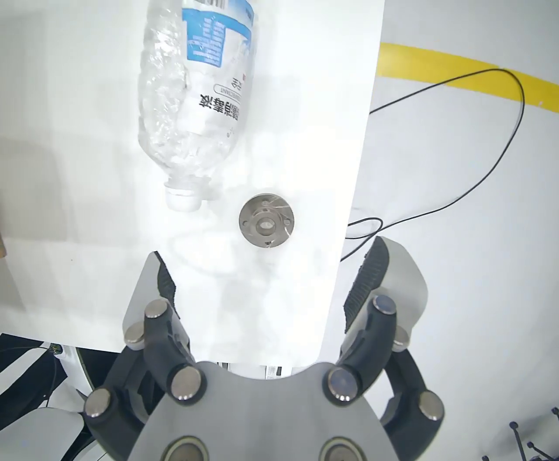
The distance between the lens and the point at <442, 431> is 128.7 cm.
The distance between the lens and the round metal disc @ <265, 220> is 21.2 cm.
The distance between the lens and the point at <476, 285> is 95.3 cm.
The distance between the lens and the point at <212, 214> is 22.0 cm.
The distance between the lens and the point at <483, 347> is 108.3 cm.
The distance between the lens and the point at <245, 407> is 5.3 cm.
